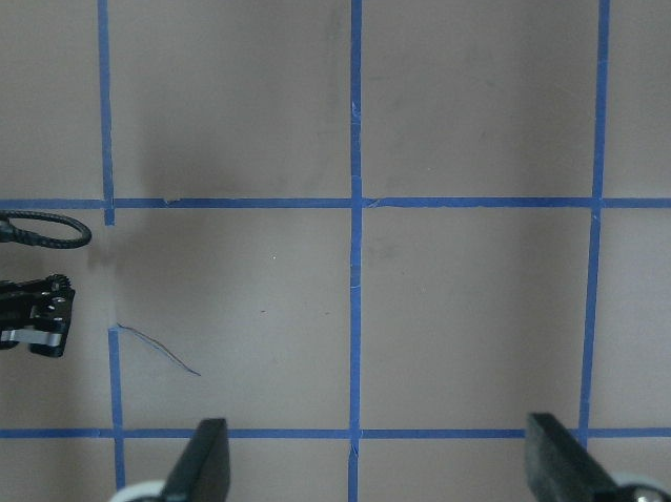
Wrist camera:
Question: How far is the spot at (239, 458) away from the spot at (212, 334)?
1: 135 mm
2: 293 mm
3: 637 mm
4: 1383 mm
Answer: 1

Question: camera to the spot at (212, 334) distance pls
1: 498 mm
2: 1028 mm
Answer: 1

Question: Depth reading at the spot at (239, 458)?
1: 1473 mm
2: 511 mm
3: 868 mm
Answer: 2

Question: is the camera less than 240 mm away from the spot at (103, 337)
1: Yes
2: No
Answer: 2

Question: Distance between the spot at (243, 69) and the spot at (164, 221) please
1: 354 mm
2: 78 mm
3: 167 mm
4: 751 mm
Answer: 3

